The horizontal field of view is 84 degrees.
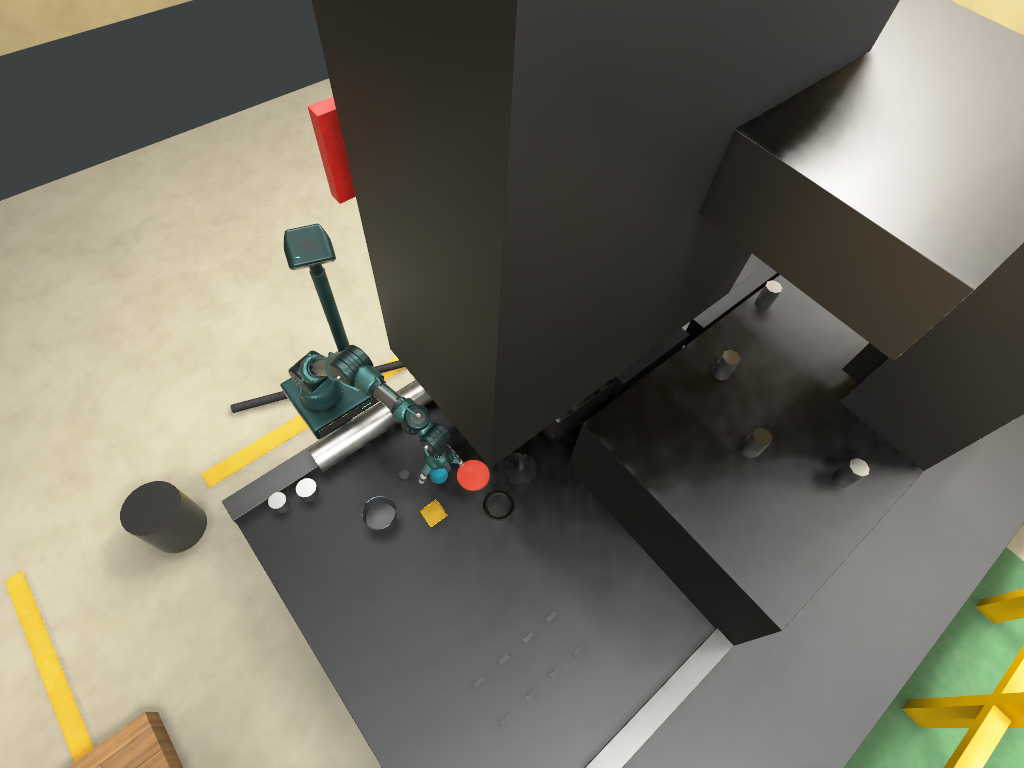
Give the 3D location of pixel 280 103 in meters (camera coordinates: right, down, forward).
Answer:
(-1.873, -2.269, 4.643)

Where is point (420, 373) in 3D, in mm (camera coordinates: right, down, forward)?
(-276, -32, 1734)

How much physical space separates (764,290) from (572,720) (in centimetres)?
158.1

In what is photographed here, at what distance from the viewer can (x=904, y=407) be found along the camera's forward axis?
5.785 feet

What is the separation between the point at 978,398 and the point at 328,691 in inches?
104.60

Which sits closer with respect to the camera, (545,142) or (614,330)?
(545,142)

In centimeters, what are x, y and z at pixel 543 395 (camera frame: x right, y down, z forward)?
(8.4, 3.1, 153.4)

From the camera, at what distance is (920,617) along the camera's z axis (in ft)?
6.40

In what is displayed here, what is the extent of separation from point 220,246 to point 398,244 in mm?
3122

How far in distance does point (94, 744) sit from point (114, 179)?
3590mm

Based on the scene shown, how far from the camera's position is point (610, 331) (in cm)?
152.5

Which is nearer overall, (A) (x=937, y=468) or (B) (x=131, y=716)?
(A) (x=937, y=468)

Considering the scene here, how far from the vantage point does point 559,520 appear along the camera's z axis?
2.05 meters

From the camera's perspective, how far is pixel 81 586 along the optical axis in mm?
2708

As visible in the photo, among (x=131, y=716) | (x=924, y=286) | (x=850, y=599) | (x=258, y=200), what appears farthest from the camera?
(x=258, y=200)

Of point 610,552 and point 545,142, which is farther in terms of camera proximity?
point 610,552

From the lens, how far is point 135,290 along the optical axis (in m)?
3.61

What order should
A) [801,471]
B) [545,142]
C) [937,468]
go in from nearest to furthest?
[545,142] < [801,471] < [937,468]

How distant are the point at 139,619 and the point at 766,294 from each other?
3.05 meters

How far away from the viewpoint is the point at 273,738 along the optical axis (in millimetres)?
2443

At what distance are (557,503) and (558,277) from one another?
1174 mm

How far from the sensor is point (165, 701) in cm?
249.0

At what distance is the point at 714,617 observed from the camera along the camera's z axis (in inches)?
72.98
